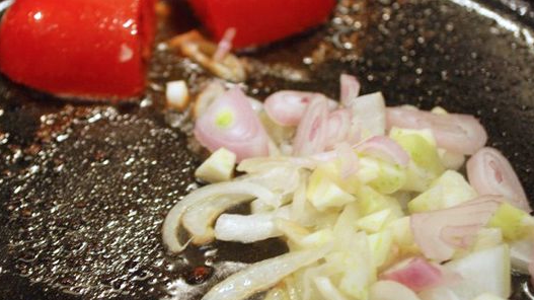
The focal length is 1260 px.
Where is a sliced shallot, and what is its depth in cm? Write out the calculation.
Location: (442, 128)
Edge pixels: (387, 111), (486, 141)
Apparent span = √((486 − 387)² + (141 − 111)²) = 103 px
Actual span ≈ 3.0 cm
Distance from the camera = focal length × actual span / apparent span = 1260 × 3.0 / 103 = 36.7 cm
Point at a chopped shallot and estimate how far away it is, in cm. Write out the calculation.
Location: (232, 126)
Edge pixels: (205, 109), (268, 150)
Apparent span = √((268 − 205)² + (150 − 109)²) = 75 px
Actual span ≈ 2.1 cm
Distance from the camera = focal length × actual span / apparent span = 1260 × 2.1 / 75 = 35.3 cm
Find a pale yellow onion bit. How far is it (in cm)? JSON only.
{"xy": [248, 285], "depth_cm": 32.3}
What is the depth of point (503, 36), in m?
0.409
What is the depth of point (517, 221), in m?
0.329
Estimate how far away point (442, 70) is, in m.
0.394
